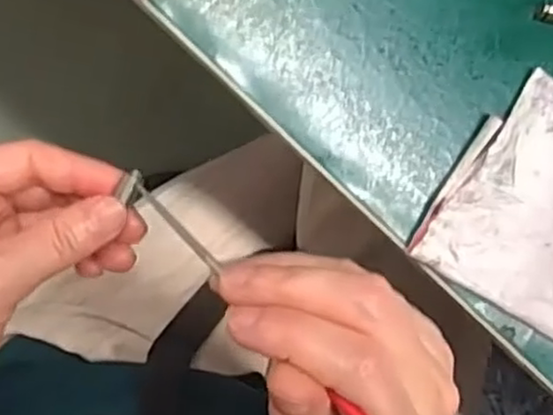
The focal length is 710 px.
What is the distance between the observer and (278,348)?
197 millimetres

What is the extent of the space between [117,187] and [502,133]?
0.489 ft

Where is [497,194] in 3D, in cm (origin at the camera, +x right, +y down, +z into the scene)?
(8.7, -0.6, 27.8)

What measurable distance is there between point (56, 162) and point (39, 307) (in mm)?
218

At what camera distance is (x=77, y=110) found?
1096 mm

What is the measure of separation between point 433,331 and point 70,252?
12.6 centimetres

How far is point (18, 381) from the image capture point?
0.404 metres

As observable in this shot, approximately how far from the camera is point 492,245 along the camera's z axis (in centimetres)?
28.0

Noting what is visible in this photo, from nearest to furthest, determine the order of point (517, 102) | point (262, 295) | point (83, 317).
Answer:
1. point (262, 295)
2. point (517, 102)
3. point (83, 317)

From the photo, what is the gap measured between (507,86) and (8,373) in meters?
0.316

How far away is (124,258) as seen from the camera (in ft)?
0.885

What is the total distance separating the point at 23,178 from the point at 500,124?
182mm

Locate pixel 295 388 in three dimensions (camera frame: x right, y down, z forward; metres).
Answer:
(0.005, 0.048, 0.196)

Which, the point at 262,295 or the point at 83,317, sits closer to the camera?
the point at 262,295

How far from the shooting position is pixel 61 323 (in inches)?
17.16

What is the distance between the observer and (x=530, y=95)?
0.277m

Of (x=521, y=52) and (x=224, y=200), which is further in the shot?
(x=224, y=200)

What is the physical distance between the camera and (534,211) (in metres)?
0.282

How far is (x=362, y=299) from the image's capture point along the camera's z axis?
20.1cm

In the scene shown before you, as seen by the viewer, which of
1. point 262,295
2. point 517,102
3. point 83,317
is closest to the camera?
point 262,295

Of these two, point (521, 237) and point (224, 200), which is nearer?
point (521, 237)

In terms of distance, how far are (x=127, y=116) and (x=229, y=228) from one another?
681 mm

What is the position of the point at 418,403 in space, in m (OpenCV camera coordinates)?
(0.040, 0.055, 0.209)
